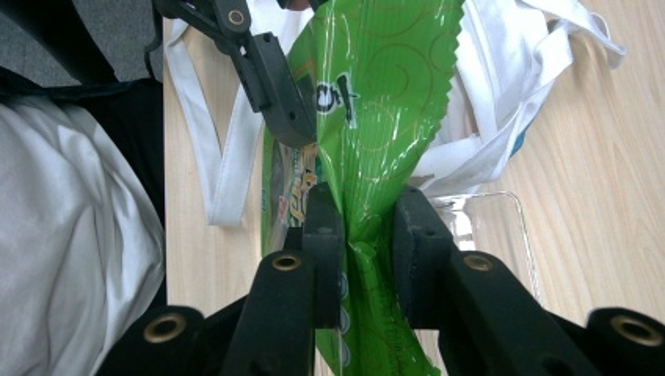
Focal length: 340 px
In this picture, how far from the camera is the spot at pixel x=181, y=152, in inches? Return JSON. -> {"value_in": 12.7}
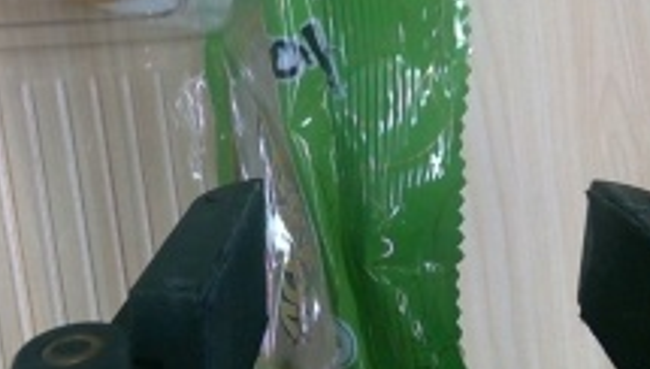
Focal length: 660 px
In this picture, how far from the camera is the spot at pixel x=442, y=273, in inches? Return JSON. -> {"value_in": 4.0}
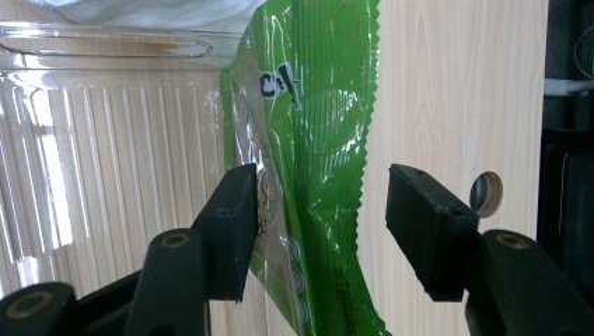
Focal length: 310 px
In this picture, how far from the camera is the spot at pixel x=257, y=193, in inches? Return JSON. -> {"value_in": 3.7}
